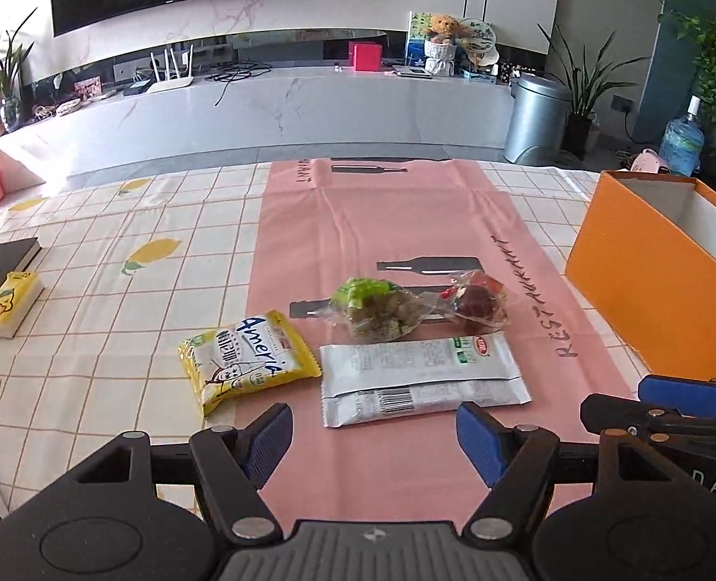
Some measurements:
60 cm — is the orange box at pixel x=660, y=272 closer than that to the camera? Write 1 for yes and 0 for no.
1
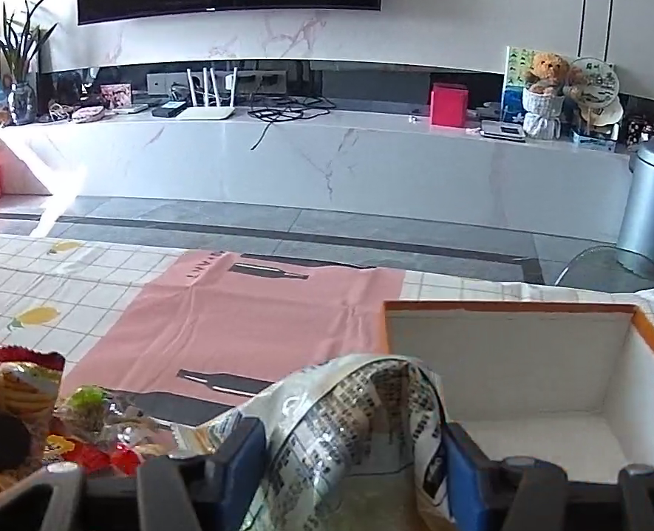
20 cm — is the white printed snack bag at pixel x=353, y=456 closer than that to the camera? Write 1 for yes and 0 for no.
1
